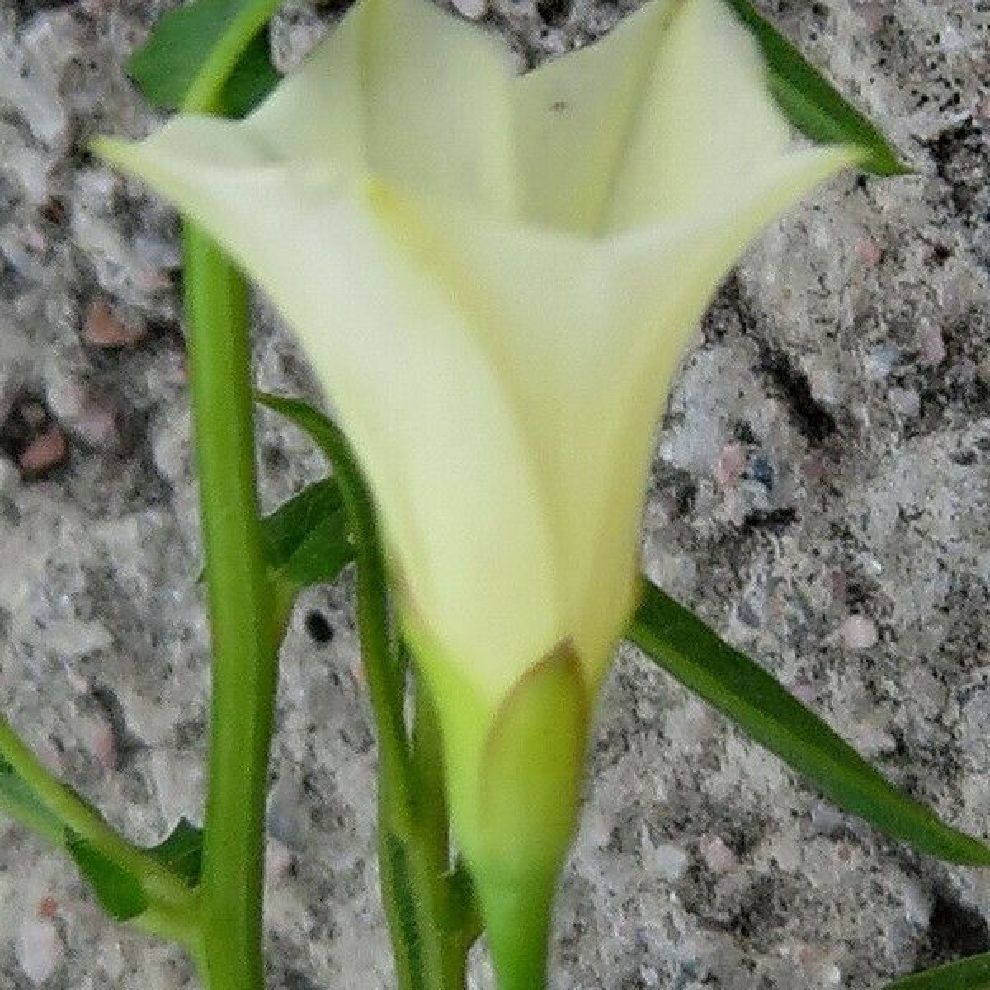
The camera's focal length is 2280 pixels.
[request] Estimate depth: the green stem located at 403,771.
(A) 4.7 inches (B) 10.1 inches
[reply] A
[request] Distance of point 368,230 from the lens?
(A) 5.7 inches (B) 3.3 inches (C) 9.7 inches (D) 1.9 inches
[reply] B
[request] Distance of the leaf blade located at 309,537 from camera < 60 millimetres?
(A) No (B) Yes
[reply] A
